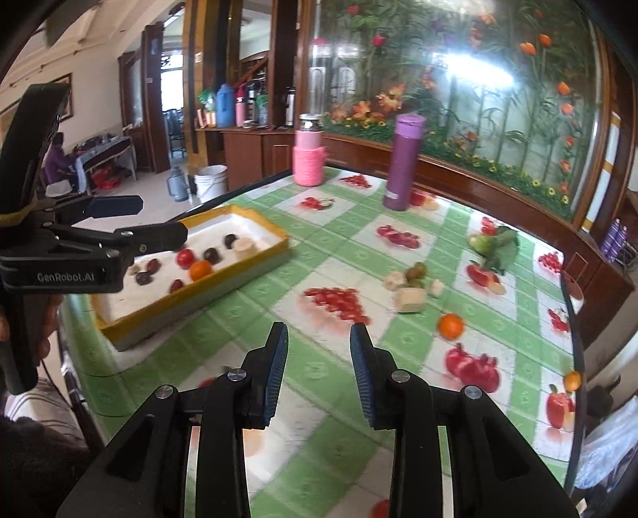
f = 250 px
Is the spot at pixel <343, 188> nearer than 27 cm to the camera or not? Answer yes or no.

no

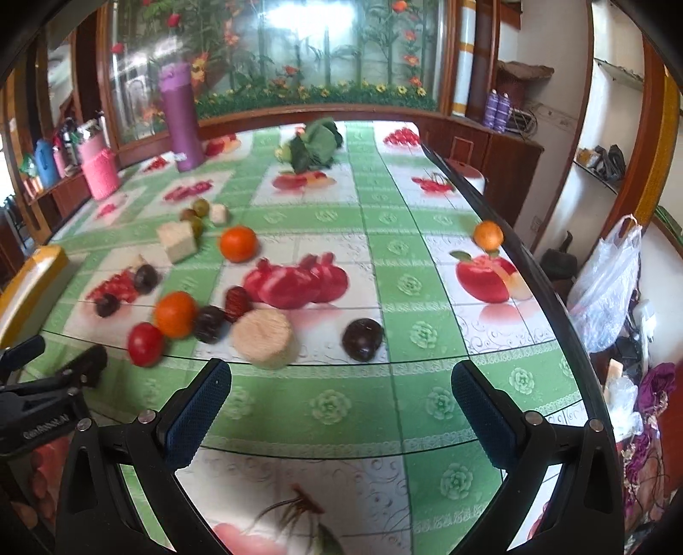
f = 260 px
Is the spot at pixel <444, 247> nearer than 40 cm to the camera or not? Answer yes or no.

yes

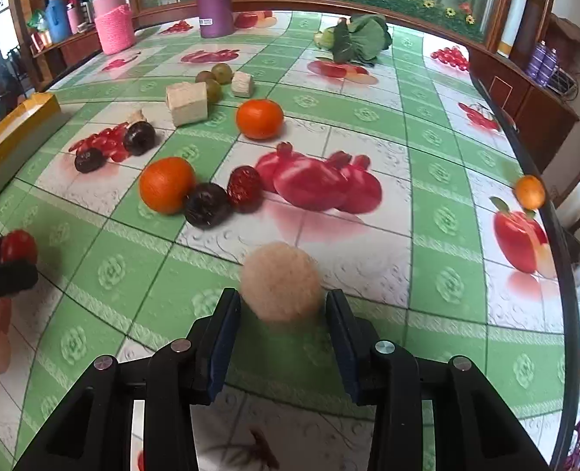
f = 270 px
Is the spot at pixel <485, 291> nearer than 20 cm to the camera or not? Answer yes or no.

yes

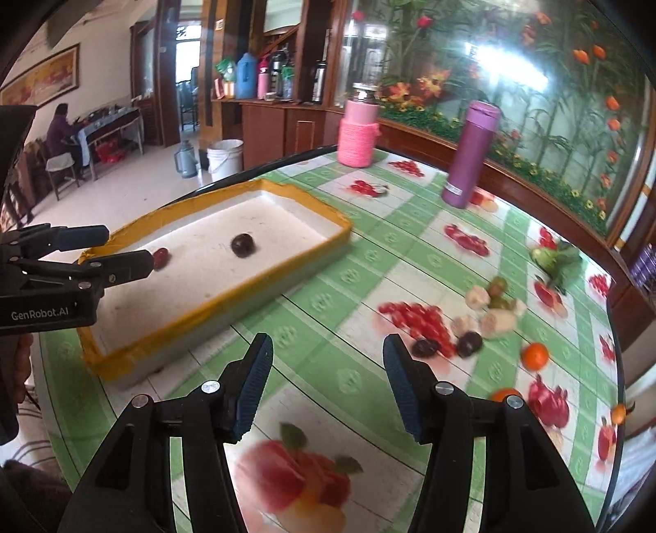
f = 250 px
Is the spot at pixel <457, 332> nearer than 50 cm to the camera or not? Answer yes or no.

yes

